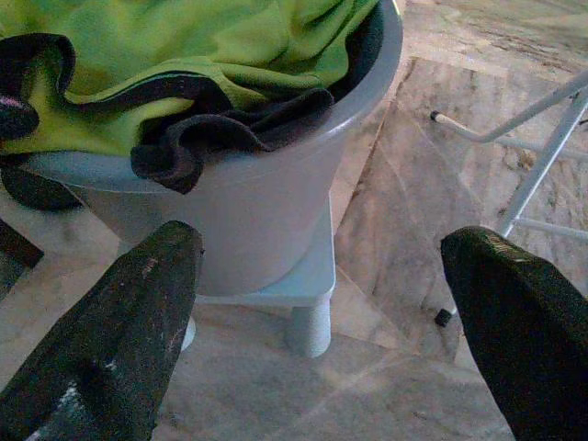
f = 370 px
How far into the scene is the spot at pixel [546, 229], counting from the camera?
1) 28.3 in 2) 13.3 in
1
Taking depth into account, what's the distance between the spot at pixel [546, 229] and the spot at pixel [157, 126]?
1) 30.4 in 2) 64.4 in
1
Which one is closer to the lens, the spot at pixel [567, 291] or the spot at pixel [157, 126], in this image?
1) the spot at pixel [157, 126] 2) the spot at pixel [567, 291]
2
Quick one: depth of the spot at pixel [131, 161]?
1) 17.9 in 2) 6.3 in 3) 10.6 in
2
